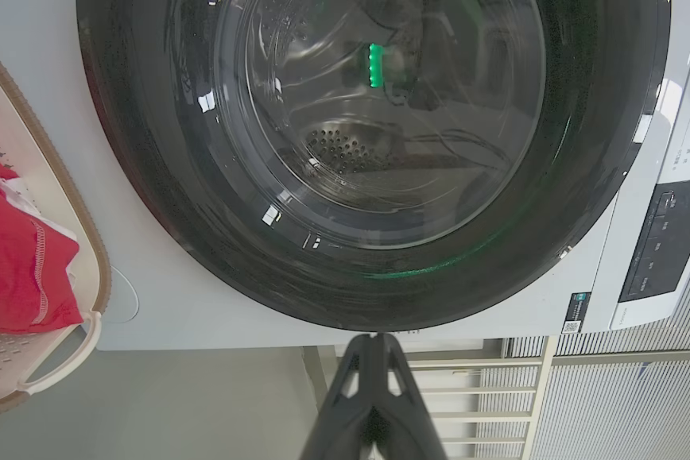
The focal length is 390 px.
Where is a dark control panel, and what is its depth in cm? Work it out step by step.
Position in the image: (668, 237)
Endpoints: (645, 298), (689, 180)
Span in pixels = sqrt((689 - 645)^2 + (298 - 180)^2) = 126 px
Real span ≈ 14.6 cm
Distance = focal length * real span / span in pixels = 390 * 14.6 / 126 = 45.2 cm
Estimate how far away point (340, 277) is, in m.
0.410
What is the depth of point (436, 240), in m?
0.400
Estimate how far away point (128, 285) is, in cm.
45.5
